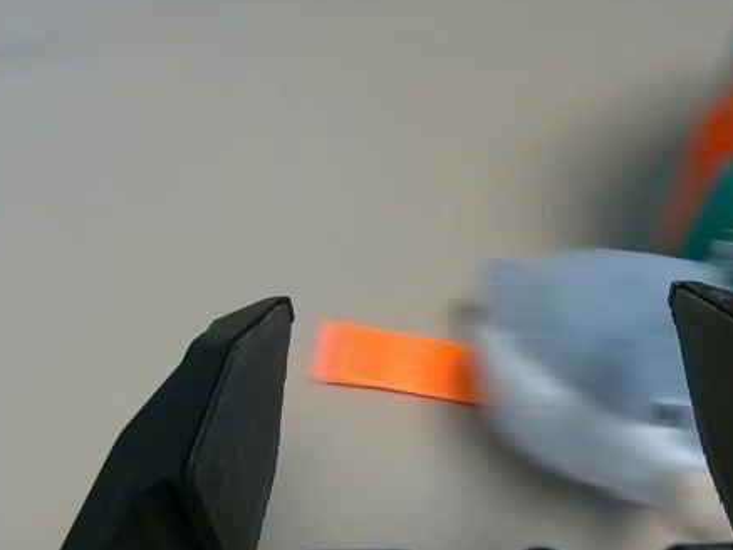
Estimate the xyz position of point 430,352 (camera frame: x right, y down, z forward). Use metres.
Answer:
(0.023, 0.027, 0.228)

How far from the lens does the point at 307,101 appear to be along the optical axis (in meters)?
0.345

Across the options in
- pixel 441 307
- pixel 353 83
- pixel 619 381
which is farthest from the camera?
pixel 353 83

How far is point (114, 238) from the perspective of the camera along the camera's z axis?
262mm

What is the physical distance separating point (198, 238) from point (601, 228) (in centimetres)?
17.3

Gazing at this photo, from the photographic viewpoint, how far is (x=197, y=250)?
0.853 feet

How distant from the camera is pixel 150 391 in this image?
0.213 meters

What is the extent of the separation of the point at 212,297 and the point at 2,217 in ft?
0.300

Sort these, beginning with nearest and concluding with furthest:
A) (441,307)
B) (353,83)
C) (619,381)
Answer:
(619,381) → (441,307) → (353,83)

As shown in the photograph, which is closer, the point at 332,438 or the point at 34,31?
the point at 332,438

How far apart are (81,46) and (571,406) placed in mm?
321

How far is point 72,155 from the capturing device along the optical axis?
29.8 centimetres

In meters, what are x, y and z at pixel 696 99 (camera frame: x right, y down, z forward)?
(0.204, -0.109, 0.387)

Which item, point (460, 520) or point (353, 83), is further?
point (353, 83)

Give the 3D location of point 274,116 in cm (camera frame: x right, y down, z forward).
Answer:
(-4.5, -7.9, 33.4)

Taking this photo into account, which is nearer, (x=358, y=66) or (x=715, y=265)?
(x=715, y=265)

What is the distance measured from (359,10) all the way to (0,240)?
0.898ft

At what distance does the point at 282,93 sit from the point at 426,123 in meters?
0.077

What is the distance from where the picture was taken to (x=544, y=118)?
35.6 cm

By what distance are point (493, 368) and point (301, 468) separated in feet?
0.213

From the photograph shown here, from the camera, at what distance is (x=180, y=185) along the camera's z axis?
28.9cm

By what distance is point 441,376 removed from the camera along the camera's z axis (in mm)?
222

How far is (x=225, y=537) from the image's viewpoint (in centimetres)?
9.0
